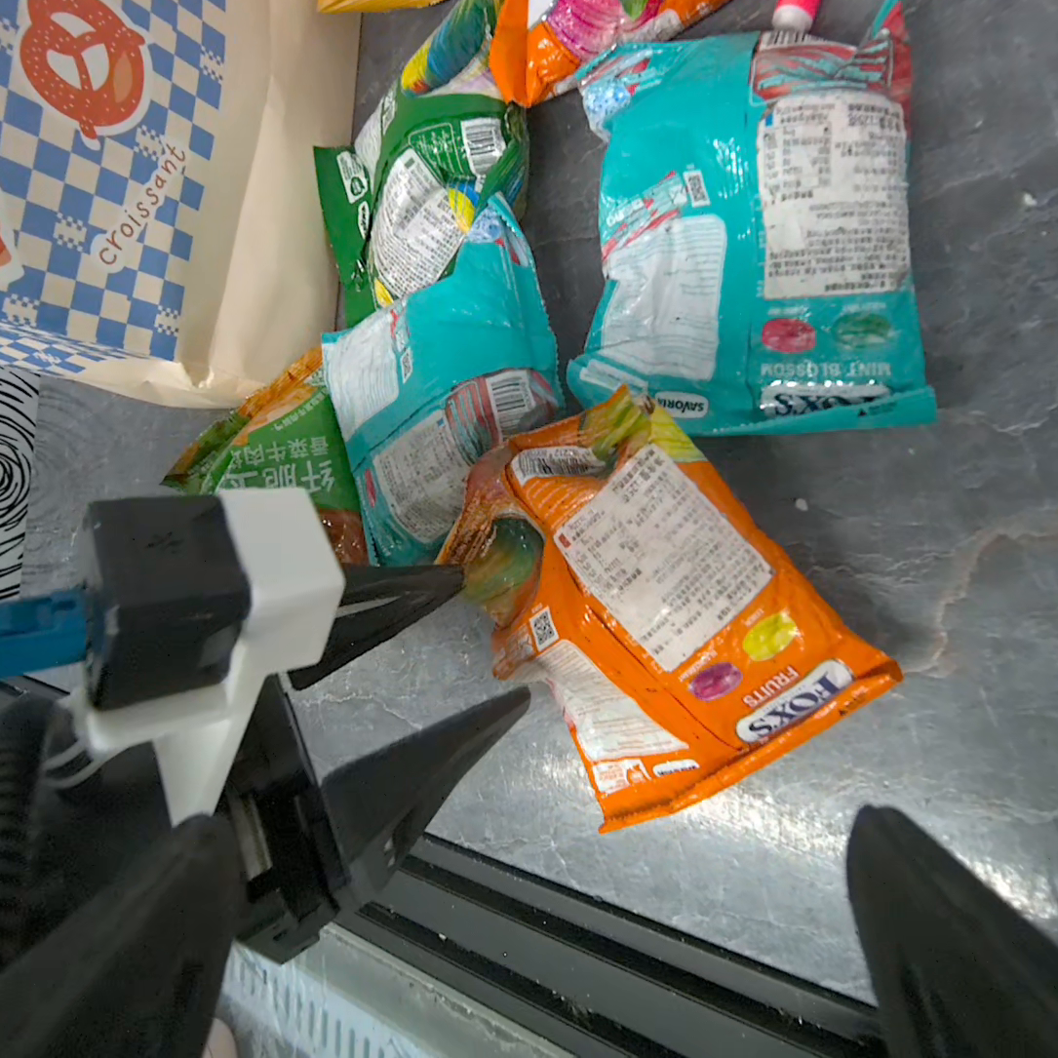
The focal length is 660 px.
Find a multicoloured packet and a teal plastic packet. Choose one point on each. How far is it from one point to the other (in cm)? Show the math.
Multicoloured packet: at (649, 605), depth: about 21.9 cm
Teal plastic packet: at (760, 312), depth: about 22.5 cm
Offset across the image: about 10.1 cm
Depth offset = 22.5 - 21.9 = 0.6 cm
Total distance = sqrt(offset across the image^2 + depth offset^2) = sqrt(10.1^2 + 0.6^2) = 10.1 cm
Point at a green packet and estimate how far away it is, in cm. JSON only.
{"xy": [435, 153], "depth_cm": 29.5}
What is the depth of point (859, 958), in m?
0.222
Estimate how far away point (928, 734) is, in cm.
21.6
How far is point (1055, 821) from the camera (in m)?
0.196
